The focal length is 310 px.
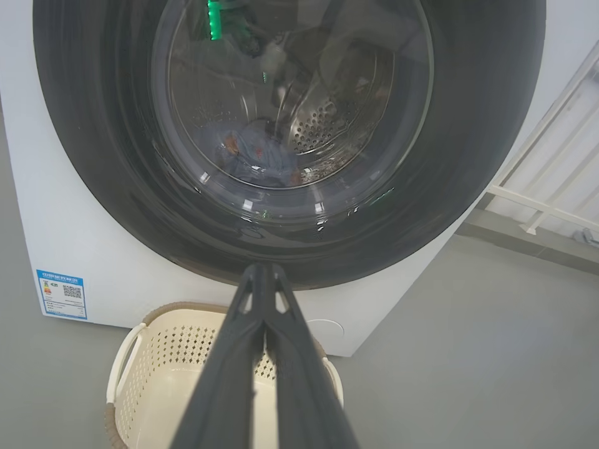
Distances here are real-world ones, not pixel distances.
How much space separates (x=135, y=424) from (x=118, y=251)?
9.64 inches

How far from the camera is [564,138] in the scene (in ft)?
3.75

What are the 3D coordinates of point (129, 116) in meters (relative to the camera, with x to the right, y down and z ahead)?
(-0.170, -0.108, 0.287)

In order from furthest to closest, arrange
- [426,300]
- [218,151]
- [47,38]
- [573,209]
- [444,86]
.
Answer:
[573,209]
[426,300]
[218,151]
[444,86]
[47,38]

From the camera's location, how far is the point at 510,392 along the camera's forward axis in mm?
729

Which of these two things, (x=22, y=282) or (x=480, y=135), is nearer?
(x=480, y=135)

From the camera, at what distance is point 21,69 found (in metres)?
0.26

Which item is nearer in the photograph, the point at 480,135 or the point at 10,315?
the point at 480,135

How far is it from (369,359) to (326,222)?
1.326ft

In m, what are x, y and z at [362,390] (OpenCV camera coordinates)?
(0.120, 0.317, 0.598)

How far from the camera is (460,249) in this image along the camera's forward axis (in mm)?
1239

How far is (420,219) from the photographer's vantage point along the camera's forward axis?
1.228 feet

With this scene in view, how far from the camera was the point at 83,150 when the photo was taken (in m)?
0.28

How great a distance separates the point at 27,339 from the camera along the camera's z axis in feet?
1.45

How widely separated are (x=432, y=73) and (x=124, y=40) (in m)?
0.29

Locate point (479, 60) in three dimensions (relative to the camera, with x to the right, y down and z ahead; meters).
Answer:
(0.164, -0.150, 0.283)

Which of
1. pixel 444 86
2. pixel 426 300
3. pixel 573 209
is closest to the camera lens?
pixel 444 86

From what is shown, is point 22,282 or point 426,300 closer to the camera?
point 22,282

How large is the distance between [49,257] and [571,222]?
70.16 inches

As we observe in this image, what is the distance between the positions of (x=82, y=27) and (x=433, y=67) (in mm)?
314

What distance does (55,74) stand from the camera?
0.776ft

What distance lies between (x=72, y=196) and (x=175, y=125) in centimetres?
15.9

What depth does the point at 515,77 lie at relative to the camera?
28.5cm
